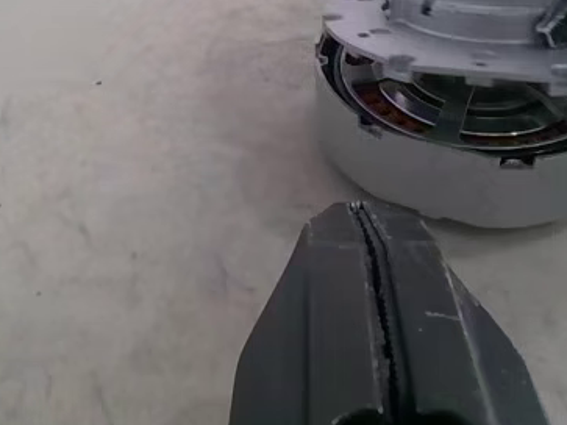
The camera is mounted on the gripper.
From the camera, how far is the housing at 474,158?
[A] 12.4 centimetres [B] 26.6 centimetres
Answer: [A]
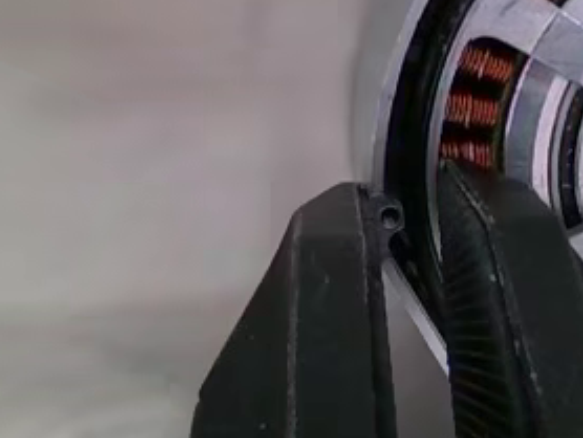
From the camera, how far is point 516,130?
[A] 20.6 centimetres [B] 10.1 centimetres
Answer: [B]
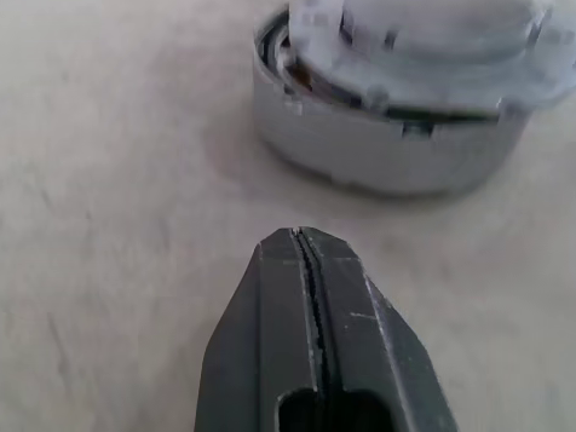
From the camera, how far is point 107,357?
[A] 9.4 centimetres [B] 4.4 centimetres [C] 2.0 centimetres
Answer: [A]
